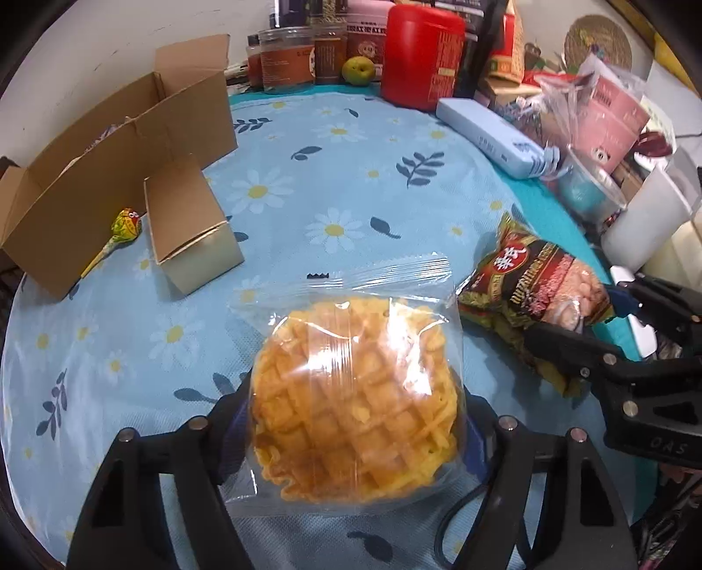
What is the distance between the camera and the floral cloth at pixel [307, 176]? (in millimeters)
196 mm or so.
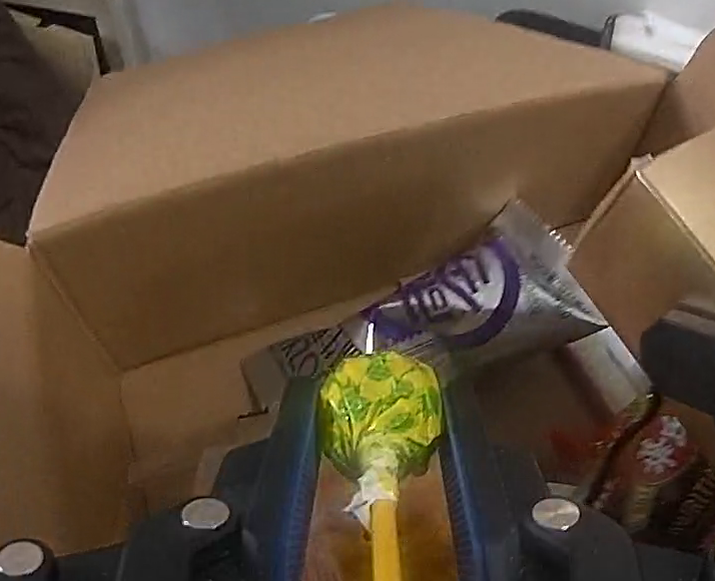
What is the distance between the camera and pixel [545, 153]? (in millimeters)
216 mm or so.
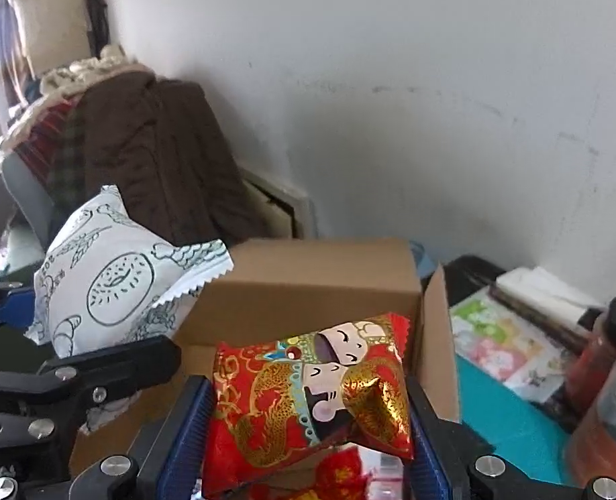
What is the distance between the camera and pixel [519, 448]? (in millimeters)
287 mm or so.
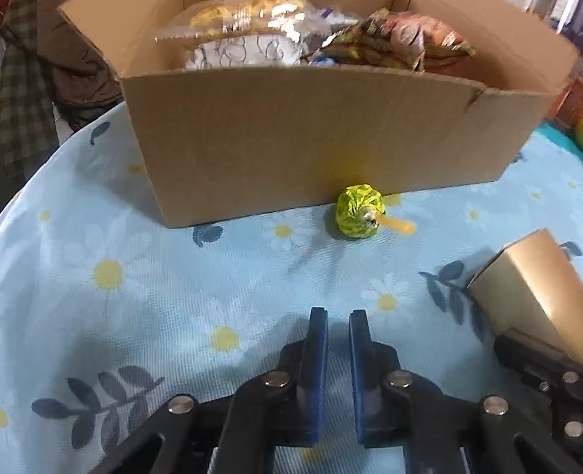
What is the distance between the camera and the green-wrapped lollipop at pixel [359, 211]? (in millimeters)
142 mm or so.
